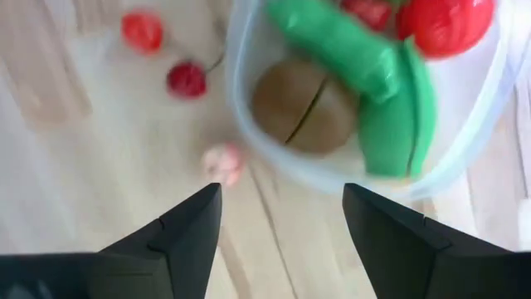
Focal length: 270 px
* **remaining stroke from the gripper tips to the small red cherry at (187, 75):** 8 centimeters
* **fingertips to the red tomato at (446, 24):** Right: 9 centimeters, up: 7 centimeters and forward: 7 centimeters
* **hand-cam up/down offset from the tool axis to the small red cherry at (187, 75):** Up: 4 centimeters
